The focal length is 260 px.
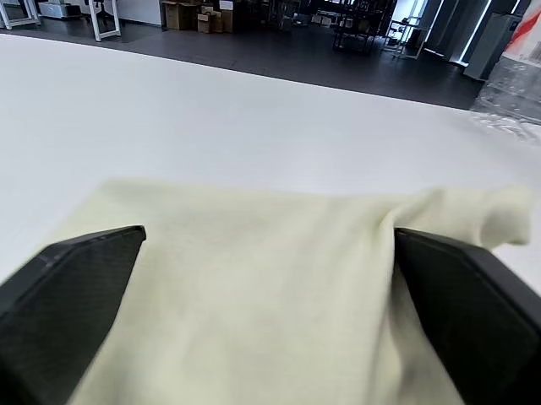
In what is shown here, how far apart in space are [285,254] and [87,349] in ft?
0.23

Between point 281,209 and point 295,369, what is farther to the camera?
point 281,209

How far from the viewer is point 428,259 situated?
0.08 metres

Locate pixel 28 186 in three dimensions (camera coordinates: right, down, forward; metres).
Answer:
(-0.145, -0.018, 0.153)

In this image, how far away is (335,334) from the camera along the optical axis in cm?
8.2

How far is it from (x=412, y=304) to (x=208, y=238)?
0.08 m

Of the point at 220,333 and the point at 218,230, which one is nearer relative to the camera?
the point at 220,333

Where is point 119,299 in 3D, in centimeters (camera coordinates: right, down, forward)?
(-4.8, 2.7, 8.3)

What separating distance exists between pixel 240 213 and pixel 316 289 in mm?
52

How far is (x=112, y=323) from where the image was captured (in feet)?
0.27

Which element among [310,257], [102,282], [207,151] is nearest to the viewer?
[102,282]

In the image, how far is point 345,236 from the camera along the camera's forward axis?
0.10 metres

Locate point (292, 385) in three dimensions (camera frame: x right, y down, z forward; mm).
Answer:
(7, 50, 76)

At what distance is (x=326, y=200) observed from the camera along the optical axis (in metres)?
0.13

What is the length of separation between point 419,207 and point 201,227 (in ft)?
0.31

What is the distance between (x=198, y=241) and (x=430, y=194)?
0.332 ft

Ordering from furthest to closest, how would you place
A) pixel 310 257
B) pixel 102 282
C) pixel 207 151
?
pixel 207 151
pixel 310 257
pixel 102 282

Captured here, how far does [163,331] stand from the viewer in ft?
0.29

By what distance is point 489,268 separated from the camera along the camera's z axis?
0.06 meters

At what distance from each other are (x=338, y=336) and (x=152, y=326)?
63 mm

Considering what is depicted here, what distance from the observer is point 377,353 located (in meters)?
0.08

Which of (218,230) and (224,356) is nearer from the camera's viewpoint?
(224,356)

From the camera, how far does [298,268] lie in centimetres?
9.9
